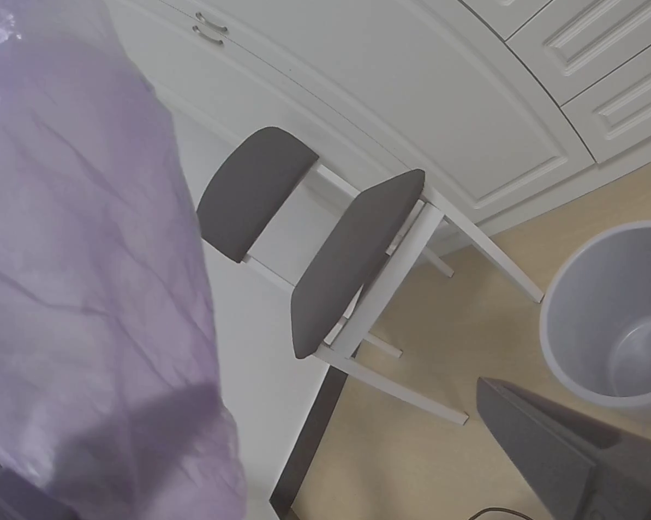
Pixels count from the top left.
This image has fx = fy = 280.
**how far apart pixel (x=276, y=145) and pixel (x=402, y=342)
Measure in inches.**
29.9 in.

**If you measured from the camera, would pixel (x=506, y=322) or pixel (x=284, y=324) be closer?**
Pixel (x=506, y=322).

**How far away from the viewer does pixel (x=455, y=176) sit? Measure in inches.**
27.7 in.

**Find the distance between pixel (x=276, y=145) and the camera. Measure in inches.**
29.8 in.

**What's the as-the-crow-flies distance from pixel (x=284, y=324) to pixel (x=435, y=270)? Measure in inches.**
24.0 in.

